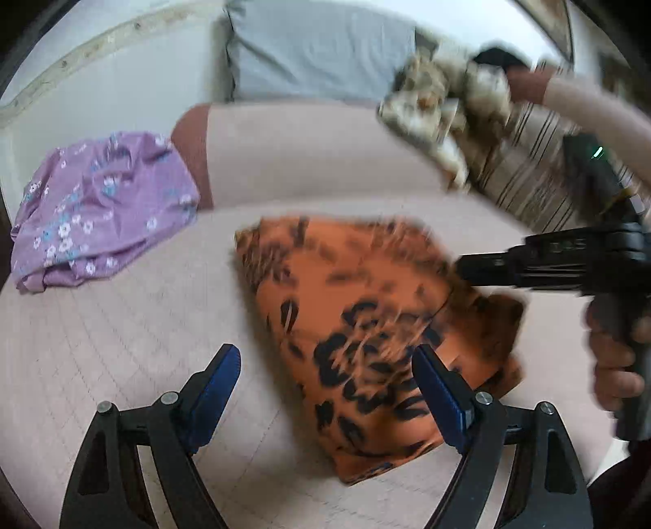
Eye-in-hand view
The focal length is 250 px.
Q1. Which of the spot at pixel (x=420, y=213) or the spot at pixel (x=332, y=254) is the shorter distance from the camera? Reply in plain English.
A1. That would be the spot at pixel (x=332, y=254).

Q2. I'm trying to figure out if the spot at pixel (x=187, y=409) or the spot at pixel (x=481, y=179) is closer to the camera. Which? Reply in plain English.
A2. Looks like the spot at pixel (x=187, y=409).

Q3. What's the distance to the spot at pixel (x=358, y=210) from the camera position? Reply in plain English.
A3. Its depth is about 0.470 metres.

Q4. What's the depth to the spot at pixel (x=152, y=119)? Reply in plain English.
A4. The spot at pixel (x=152, y=119) sits about 0.492 metres away.

